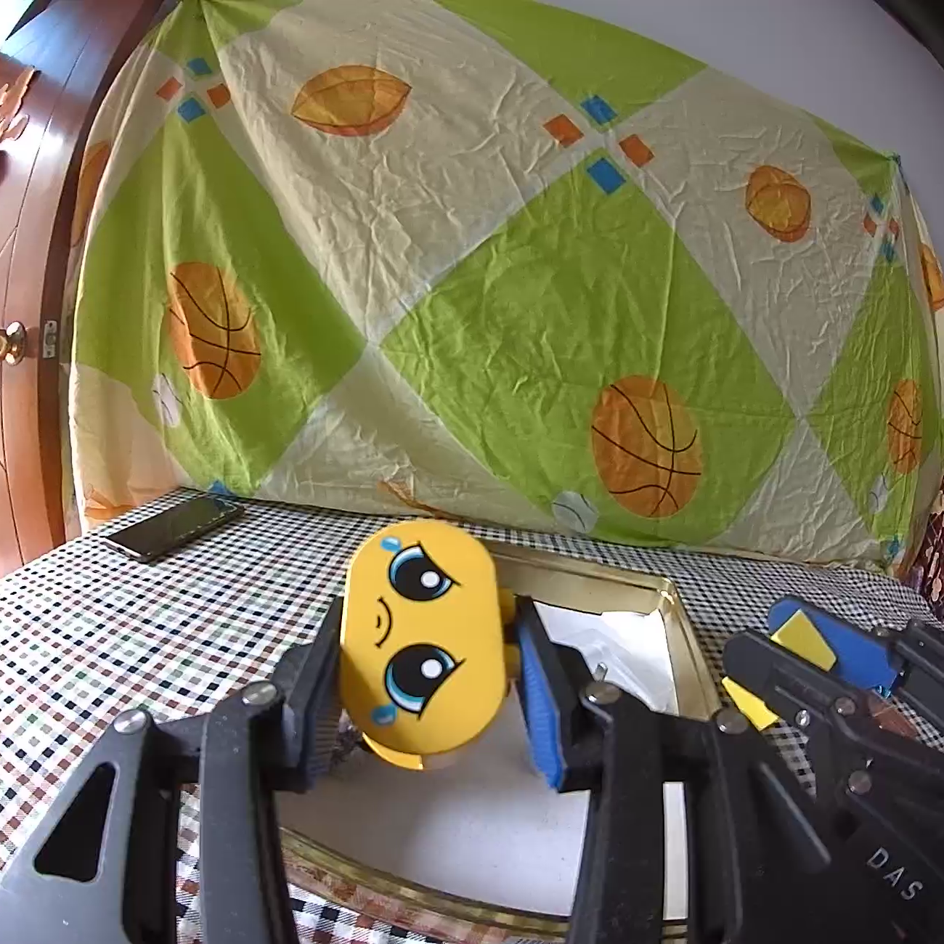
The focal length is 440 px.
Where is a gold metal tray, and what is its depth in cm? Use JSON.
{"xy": [679, 624], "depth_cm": 26.7}
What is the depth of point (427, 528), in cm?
11.7
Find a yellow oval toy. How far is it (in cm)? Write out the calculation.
Pixel: (420, 642)
Endpoints: (340, 644), (506, 644)
Size in the image = 506 − 340 = 166 px
Actual size ≈ 3.8 cm
Distance = focal length × actual size / size in the image = 440 × 3.8 / 166 = 10.1 cm
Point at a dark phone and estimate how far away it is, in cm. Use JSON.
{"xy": [176, 528], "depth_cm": 39.5}
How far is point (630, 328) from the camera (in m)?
0.417
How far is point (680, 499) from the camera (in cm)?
46.7
